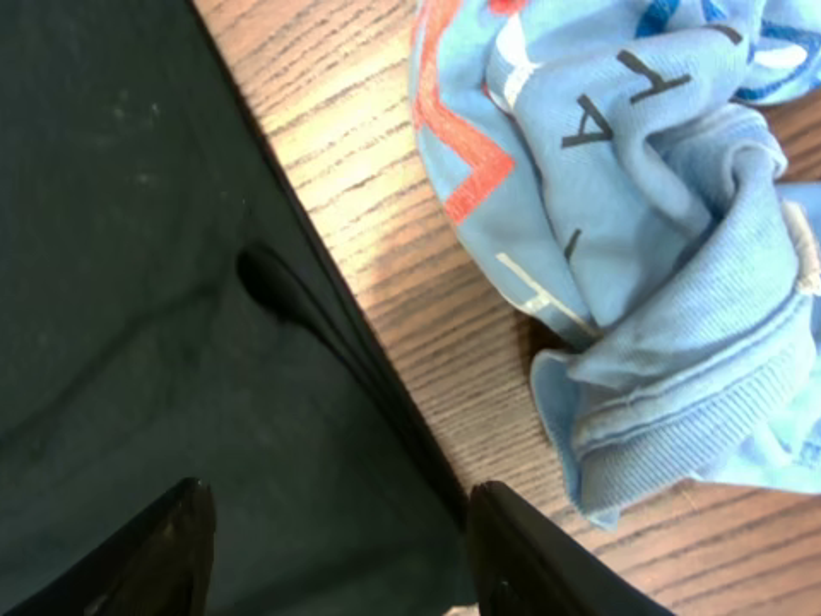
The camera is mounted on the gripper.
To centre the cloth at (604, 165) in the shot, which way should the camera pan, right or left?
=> right
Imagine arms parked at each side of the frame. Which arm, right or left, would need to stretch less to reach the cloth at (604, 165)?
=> right
